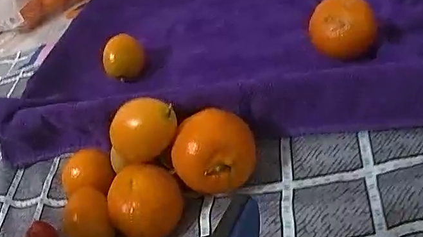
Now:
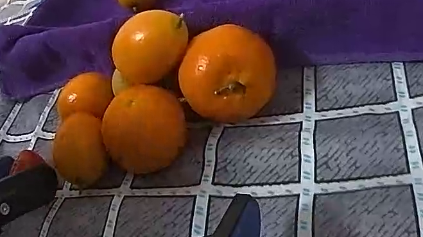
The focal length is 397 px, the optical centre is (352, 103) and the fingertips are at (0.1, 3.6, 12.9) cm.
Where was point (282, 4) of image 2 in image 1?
[258, 89]
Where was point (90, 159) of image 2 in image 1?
[98, 230]
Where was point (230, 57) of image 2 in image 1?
[216, 141]
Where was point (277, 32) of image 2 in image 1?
[255, 112]
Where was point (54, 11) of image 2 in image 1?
[47, 81]
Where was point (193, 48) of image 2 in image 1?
[182, 132]
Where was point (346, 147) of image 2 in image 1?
[321, 213]
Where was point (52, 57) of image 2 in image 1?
[50, 129]
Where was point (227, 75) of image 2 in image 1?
[214, 156]
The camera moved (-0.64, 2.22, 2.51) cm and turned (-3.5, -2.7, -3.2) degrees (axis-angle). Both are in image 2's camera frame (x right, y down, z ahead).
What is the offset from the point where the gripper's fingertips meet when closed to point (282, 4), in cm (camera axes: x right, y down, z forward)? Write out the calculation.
Same point in image 1: (258, 89)
Lens distortion: small
With the camera's turn undone = (258, 89) rotated by (3.5, 2.7, 3.2) degrees = (279, 60)
Parallax in y = 60 − 4 = 56 px
Pixels from centre = 60 − 103 = -43 px
Depth = (focal length × move down − pixels from centre × move ahead) / parallax = (397 × 2.22 − (-43) × 2.51) / 56 = (881.34 − (-107.93)) / 56 = 989.27 / 56 = 17.7 cm
Right of the camera ≈ -3.2 cm
Down from the camera ≈ -4.6 cm
From the fingertips = (right, down, depth) − fingertips = (-3.2, -4.6, 17.7) − (0.1, 3.6, 12.9) = (-3.3, -8.2, 4.8) cm
Between the fingers? no
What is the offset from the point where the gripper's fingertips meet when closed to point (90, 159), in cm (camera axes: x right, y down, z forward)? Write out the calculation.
Same point in image 1: (98, 230)
Lens distortion: too large to triangulate
Estimated depth ≈ 14.6 cm
Right of the camera ≈ -11.6 cm
Down from the camera ≈ 2.5 cm
From the fingertips = (right, down, depth) − fingertips = (-11.6, 2.5, 14.6) − (0.1, 3.6, 12.9) = (-11.7, -1.1, 1.7) cm
Between the fingers? no
